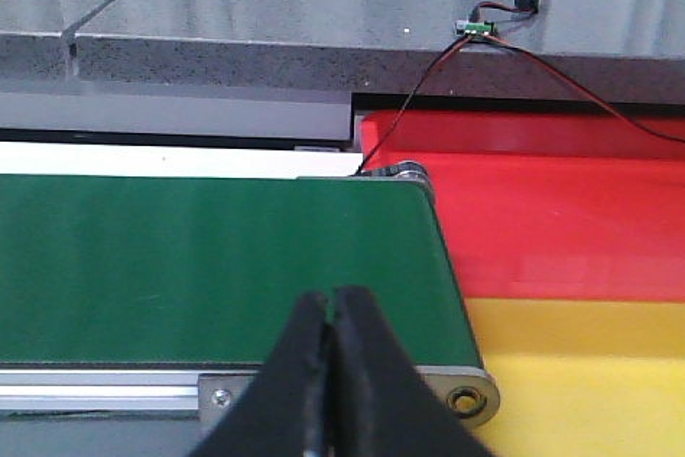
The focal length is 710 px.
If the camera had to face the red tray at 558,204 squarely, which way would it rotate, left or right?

right

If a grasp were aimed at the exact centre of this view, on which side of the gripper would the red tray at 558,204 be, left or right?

right

